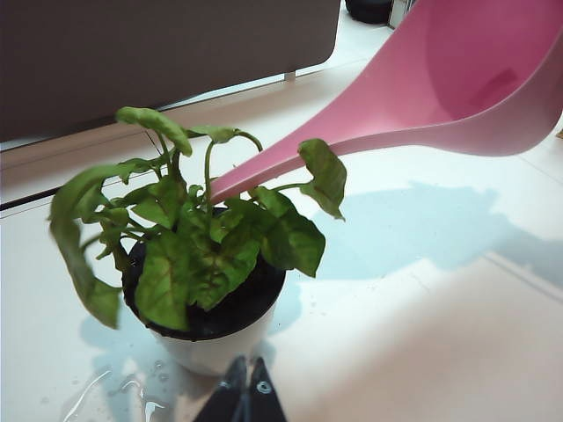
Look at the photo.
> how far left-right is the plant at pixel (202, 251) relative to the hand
left: 4.5 centimeters
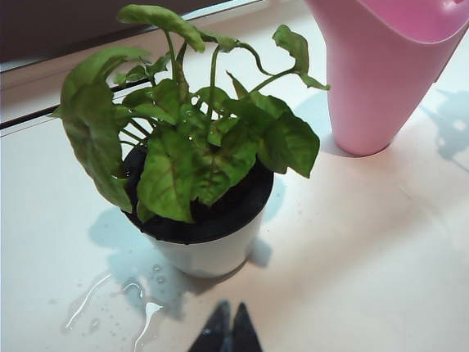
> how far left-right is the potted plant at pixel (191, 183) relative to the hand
left: 3.7 centimeters
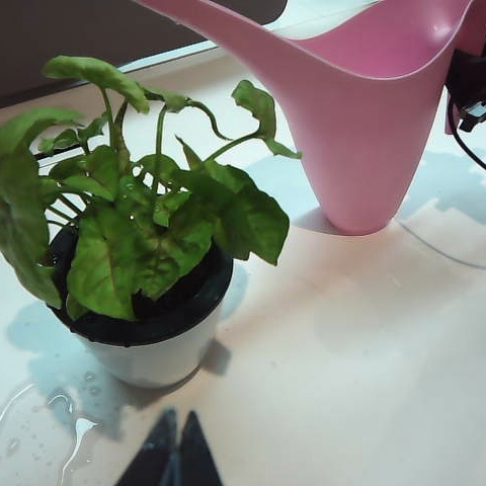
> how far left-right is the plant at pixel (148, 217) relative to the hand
left: 3.3 centimeters
